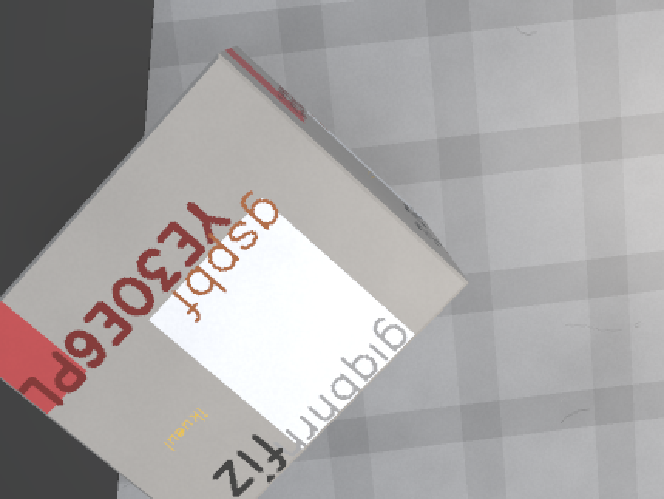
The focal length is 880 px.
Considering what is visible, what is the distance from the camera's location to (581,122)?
10.60 inches

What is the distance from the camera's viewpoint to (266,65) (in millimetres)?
260

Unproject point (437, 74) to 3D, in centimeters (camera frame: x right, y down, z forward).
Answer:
(3.2, -5.3, 26.3)

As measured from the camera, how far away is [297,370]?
20.4cm

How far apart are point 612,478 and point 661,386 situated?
35 millimetres

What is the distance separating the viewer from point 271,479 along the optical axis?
210 mm

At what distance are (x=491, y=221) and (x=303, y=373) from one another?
3.88 inches

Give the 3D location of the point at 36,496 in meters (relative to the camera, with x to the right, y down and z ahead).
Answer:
(-0.096, 0.080, 0.288)

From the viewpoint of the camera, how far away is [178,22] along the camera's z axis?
0.838ft

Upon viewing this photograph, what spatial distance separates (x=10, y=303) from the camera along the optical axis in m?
0.196

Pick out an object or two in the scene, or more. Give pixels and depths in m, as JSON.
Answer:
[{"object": "box", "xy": [218, 298], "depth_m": 0.198}]

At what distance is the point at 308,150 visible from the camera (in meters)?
0.191

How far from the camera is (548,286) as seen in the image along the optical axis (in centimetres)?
28.2
